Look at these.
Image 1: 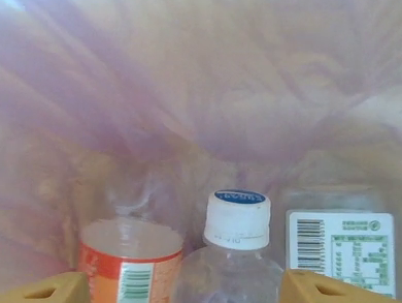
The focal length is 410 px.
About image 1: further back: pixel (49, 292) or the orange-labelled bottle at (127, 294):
orange-labelled bottle at (127, 294)
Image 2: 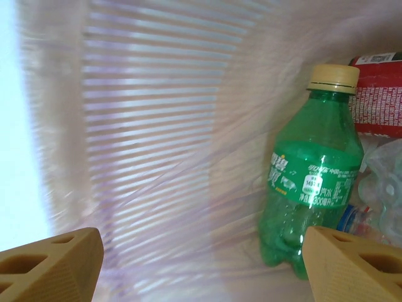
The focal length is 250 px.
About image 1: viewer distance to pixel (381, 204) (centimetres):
24.4
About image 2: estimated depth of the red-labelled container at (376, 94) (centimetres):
16.9
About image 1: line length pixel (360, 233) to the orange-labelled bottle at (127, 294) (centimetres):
12.3
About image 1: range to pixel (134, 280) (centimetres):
20.0
